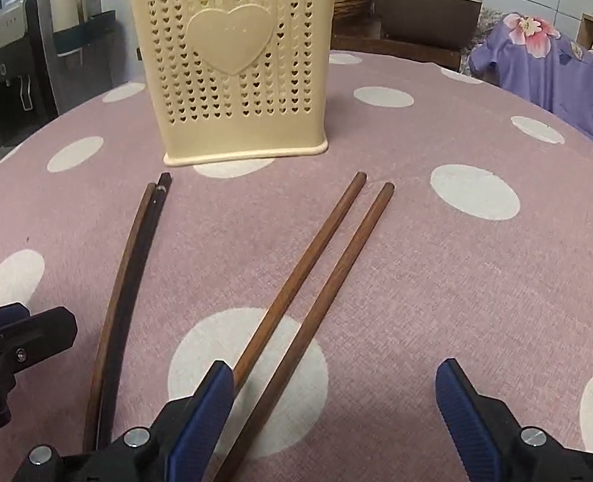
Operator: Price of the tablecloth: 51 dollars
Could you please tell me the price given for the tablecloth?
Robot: The price given for the tablecloth is 51 dollars.
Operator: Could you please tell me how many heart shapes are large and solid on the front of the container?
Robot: Just one
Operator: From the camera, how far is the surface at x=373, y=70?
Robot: Roughly 46.9cm.
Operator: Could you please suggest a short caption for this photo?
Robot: Chopsticks on a polka-dot tablecloth
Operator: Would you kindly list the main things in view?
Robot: There are thin sticks that look like chopsticks, a cream perforated container, a spotted tablecloth, dark gripper parts and some purple floral fabric.
